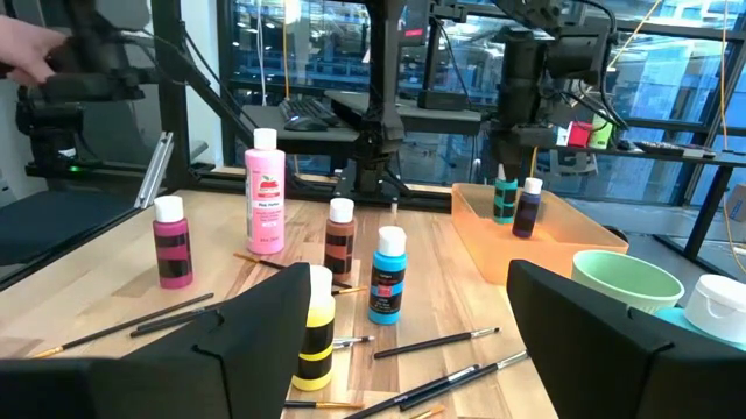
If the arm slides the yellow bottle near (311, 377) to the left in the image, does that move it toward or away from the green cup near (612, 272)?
Away from.
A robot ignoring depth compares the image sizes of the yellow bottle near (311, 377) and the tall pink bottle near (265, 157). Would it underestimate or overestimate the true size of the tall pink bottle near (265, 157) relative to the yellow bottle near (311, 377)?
Underestimate.
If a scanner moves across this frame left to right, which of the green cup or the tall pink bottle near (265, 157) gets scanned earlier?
The tall pink bottle.
